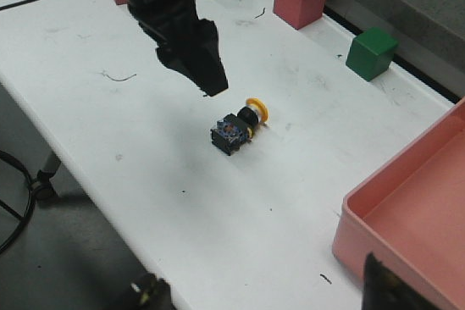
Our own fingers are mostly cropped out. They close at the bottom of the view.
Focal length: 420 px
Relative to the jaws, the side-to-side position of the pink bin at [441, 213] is 21.5cm to the right.
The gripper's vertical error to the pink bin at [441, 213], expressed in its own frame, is 13.4cm down.
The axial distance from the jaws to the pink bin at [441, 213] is 35.8cm.
